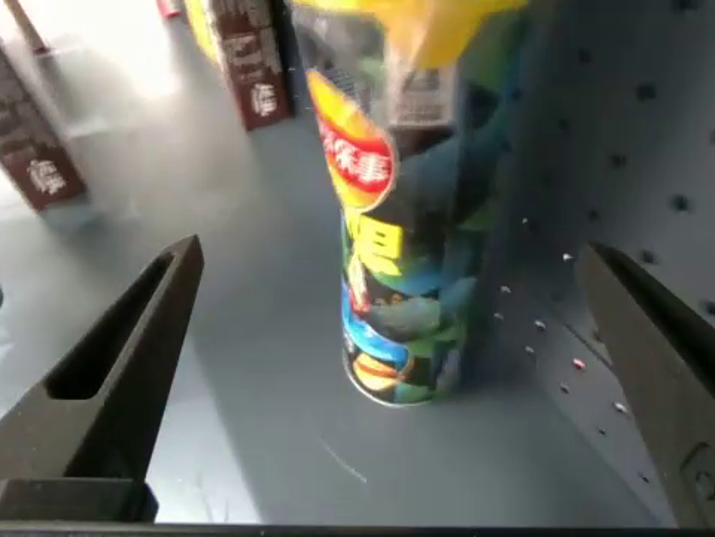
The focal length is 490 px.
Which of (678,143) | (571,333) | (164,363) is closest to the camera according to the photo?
(164,363)

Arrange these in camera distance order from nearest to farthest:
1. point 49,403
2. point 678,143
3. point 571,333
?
point 49,403, point 678,143, point 571,333

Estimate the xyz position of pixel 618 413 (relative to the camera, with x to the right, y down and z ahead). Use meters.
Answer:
(0.119, 0.066, 0.219)

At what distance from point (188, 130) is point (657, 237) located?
40.0 cm

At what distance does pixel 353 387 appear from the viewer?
11.03 inches

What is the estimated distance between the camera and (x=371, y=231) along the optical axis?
0.556ft

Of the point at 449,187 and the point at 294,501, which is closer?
the point at 449,187

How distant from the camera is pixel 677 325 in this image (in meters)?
0.091

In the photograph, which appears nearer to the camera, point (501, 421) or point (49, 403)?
point (49, 403)

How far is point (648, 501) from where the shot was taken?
222 millimetres

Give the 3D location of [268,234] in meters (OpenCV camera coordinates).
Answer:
(-0.065, -0.025, 0.358)

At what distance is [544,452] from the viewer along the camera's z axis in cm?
24.8

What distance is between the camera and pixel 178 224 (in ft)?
1.209

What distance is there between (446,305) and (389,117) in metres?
0.090

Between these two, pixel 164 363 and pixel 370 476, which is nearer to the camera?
pixel 164 363

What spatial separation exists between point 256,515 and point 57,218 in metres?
0.278

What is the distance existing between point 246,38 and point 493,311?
0.288 meters

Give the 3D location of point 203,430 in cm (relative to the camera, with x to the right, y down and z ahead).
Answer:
(-8.5, 8.9, 26.8)

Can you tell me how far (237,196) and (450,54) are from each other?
294 millimetres

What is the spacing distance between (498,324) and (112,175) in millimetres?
332

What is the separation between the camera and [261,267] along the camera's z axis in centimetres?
33.9

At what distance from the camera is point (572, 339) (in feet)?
0.749

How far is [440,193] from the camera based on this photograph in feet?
0.496
